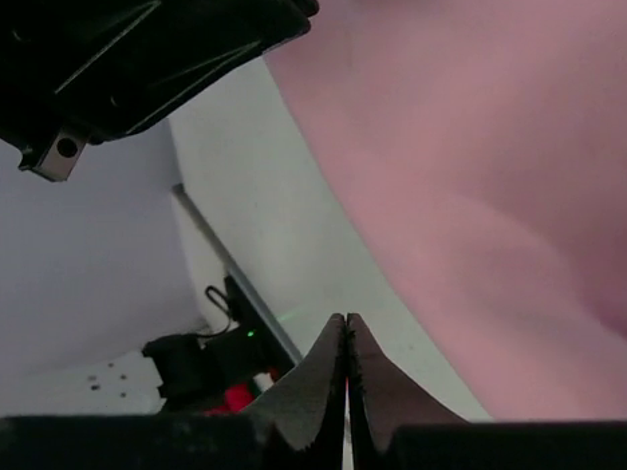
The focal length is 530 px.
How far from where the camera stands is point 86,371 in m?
0.53

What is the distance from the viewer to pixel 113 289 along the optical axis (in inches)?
33.68

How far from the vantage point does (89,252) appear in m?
0.80

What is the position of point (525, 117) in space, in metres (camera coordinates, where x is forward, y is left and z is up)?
(0.172, -0.071, 0.040)

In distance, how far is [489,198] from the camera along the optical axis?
201mm

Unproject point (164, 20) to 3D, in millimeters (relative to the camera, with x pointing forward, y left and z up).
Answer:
(136, 37, 54)

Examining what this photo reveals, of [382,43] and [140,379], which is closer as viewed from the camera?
[382,43]

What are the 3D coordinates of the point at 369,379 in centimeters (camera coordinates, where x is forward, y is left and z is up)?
(9.2, -1.0, -2.6)

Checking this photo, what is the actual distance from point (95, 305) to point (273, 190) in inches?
21.43

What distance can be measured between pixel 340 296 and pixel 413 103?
206 mm

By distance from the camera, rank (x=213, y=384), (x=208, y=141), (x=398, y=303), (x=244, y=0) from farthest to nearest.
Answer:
(x=213, y=384) → (x=208, y=141) → (x=398, y=303) → (x=244, y=0)

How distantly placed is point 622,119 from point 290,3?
0.10 metres

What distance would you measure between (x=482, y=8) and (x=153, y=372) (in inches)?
19.67

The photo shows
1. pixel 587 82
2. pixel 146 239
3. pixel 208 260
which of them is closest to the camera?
pixel 587 82

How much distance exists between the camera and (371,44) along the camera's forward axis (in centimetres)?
22.4

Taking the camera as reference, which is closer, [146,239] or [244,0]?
[244,0]

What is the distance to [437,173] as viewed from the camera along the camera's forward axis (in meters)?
0.22

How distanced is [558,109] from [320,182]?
20.3 centimetres

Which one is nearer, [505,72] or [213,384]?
[505,72]

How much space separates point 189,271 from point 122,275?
10.4 centimetres

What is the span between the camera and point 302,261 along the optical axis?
43.7 centimetres

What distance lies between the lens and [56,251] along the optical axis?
0.77m

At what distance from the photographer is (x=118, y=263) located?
0.83 m
